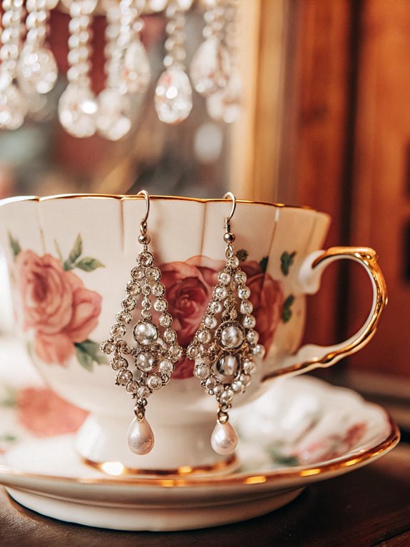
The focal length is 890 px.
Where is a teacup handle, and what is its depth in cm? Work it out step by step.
Position in the image: (312, 287)
Endpoints: (309, 370), (362, 247)
Span in the image = sqrt((362 - 309)^2 + (370 - 247)^2) = 134 px
Real span: about 3.6 cm
Depth = focal length * real span / span in the image = 890 * 3.6 / 134 = 23.9 cm
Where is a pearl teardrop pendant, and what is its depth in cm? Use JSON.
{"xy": [140, 437], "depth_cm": 21.4}
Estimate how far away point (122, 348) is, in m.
0.215
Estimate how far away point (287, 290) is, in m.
0.242
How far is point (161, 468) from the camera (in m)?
0.233
